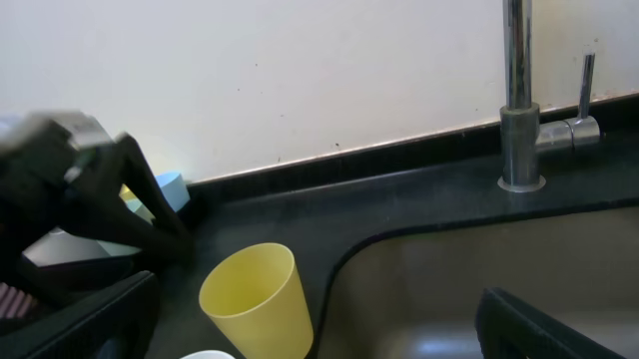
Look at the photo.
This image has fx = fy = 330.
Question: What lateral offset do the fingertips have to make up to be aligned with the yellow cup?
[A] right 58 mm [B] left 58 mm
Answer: [B] left 58 mm

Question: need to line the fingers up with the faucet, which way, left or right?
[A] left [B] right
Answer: [B] right

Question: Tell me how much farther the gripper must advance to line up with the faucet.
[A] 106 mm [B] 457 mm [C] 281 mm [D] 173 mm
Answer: [C] 281 mm

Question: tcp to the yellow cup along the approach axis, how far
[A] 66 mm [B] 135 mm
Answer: [B] 135 mm

